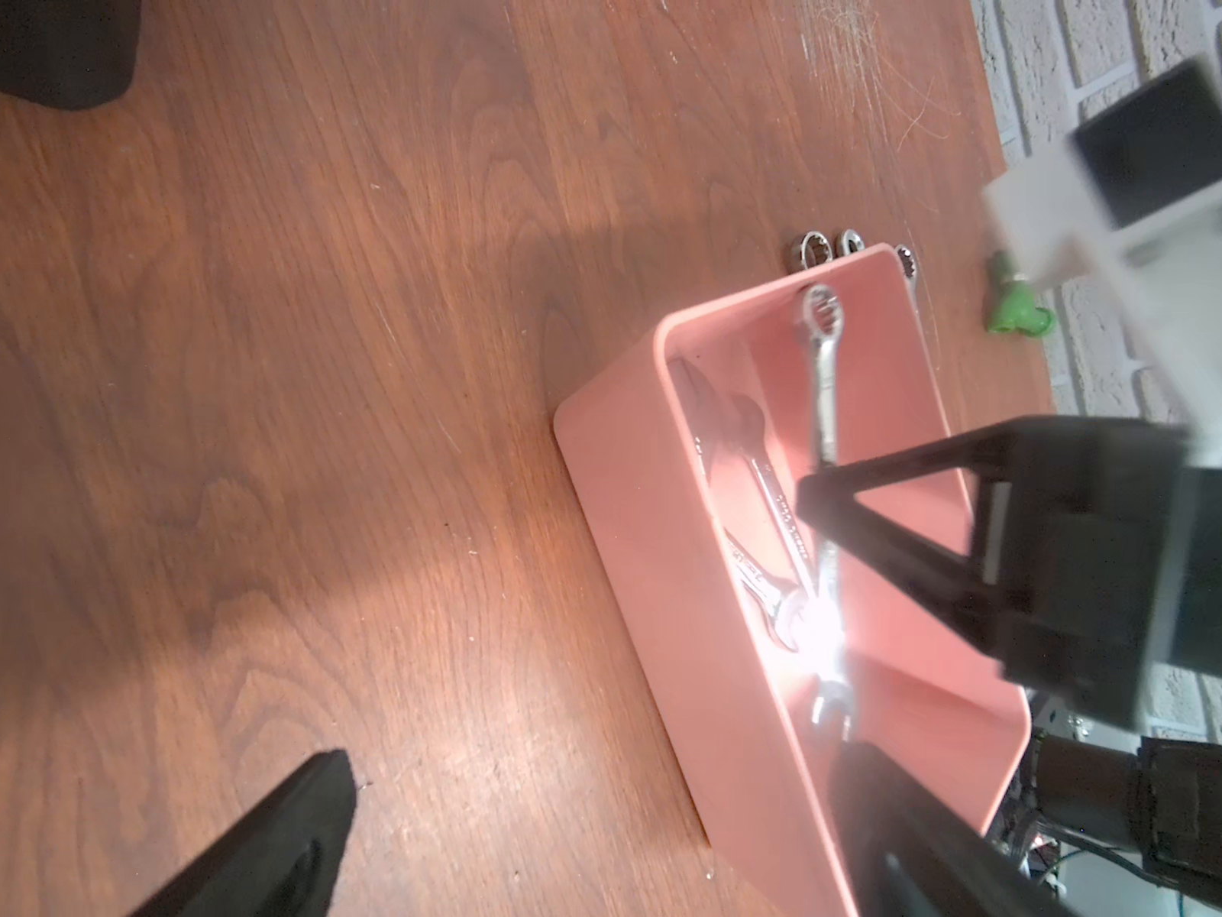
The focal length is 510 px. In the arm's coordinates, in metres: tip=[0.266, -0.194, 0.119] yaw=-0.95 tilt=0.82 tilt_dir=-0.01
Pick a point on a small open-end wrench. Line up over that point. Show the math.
Small open-end wrench: pixel (825, 711)
Spot straight below the gripper: (442, 657)
Error right in the picture ≈ 0.207 m
Error up in the picture ≈ -0.047 m
Picture right, in the arm's axes = (cos(yaw), sin(yaw)) = (cos(-0.95), sin(-0.95)) = (0.582, -0.813)
Picture up, in the arm's axes = (-sin(yaw), cos(yaw)) = (0.813, 0.582)
Move = error right * picture right + error up * picture up = 0.207 * (0.582, -0.813) + (-0.047) * (0.813, 0.582) = (0.082, -0.196) m
Target = tip + move = (0.266, -0.194) + (0.082, -0.196) = (0.348, -0.390) m
Length of the move = sqrt(0.082^2 + (-0.196)^2) = 0.212 m
Already lined up (within 0.02 m)? 0.212 >= 0.02, so no
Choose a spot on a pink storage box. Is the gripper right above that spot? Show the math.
Pink storage box: pixel (942, 714)
Spot straight below the gripper: (442, 657)
Error right in the picture ≈ 0.242 m
Error up in the picture ≈ -0.044 m
Picture right, in the arm's axes = (cos(yaw), sin(yaw)) = (cos(-0.95), sin(-0.95)) = (0.582, -0.813)
Picture up, in the arm's axes = (-sin(yaw), cos(yaw)) = (0.813, 0.582)
Move = error right * picture right + error up * picture up = 0.242 * (0.582, -0.813) + (-0.044) * (0.813, 0.582) = (0.105, -0.222) m
Target = tip + move = (0.266, -0.194) + (0.105, -0.222) = (0.371, -0.416) m
Length of the move = sqrt(0.105^2 + (-0.222)^2) = 0.246 m
Lined up (within 0.02 m)? 0.246 >= 0.02, so no
